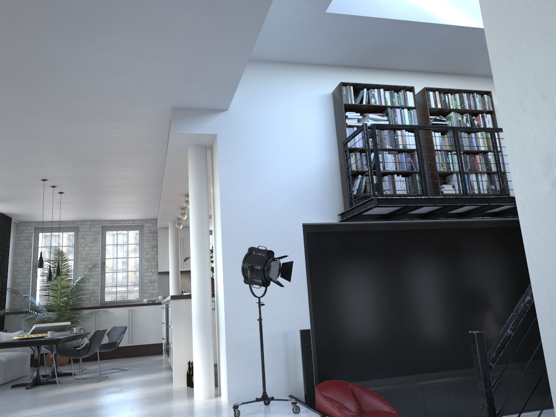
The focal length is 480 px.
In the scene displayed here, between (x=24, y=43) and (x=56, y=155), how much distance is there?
315 cm

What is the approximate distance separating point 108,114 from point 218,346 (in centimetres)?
306

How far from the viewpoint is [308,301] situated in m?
5.53

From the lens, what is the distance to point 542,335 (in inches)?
41.1

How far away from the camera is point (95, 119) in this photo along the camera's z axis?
230 inches

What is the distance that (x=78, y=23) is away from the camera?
391 centimetres

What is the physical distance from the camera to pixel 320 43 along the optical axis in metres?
5.81

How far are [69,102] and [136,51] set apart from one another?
141 cm

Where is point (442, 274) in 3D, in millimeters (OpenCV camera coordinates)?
(2121, 1097, 6192)

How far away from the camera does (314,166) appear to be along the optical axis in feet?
19.6

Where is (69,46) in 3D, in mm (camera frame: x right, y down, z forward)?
(-1833, -1252, 4235)

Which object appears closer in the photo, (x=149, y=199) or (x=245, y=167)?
(x=245, y=167)

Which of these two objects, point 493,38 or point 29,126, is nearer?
point 493,38

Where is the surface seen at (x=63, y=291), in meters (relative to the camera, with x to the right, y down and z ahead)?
(-4.74, 2.26, 10.66)

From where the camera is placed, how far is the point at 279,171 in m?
5.82

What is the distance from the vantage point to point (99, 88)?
506cm

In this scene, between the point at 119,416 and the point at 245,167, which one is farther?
the point at 245,167

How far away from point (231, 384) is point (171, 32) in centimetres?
357

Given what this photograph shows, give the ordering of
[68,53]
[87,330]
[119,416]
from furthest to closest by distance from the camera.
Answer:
[87,330]
[119,416]
[68,53]

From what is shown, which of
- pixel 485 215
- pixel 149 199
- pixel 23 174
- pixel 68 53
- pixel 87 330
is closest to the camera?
pixel 68 53

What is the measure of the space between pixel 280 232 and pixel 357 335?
5.03 ft

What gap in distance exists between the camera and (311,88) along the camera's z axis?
245 inches

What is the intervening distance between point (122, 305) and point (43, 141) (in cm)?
586
